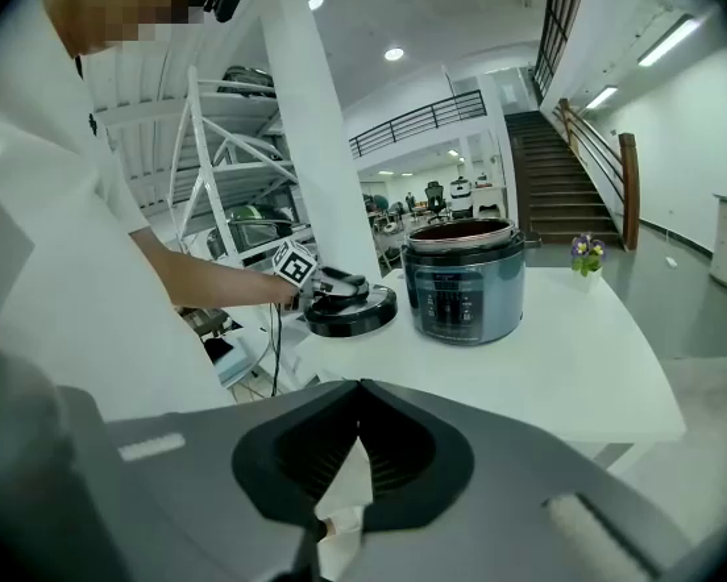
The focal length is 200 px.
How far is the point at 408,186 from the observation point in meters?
7.225

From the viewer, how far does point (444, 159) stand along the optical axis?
6.034 m

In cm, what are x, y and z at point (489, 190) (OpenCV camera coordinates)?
(158.0, -125.7, 209.0)

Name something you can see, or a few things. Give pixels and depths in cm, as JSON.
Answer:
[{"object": "cooker", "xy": [465, 281], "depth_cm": 28.4}, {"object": "lid", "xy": [352, 311], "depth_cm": 43.6}]

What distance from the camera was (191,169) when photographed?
1.197 metres

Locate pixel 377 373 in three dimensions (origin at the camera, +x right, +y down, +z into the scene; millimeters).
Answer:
(27, 164, 381)

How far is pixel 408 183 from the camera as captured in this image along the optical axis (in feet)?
23.525

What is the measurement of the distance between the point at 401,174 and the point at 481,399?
853.5cm

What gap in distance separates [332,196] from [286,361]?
3.025 ft

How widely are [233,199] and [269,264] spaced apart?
766 millimetres

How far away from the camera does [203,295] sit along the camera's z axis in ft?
1.198

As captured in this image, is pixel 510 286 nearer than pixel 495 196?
Yes

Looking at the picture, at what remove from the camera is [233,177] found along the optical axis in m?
0.857

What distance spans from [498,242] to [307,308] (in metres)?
0.420

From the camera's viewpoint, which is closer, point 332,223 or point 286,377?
point 332,223

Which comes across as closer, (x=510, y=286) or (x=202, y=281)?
(x=510, y=286)

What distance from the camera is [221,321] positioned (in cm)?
132.0

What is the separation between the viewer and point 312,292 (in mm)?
439
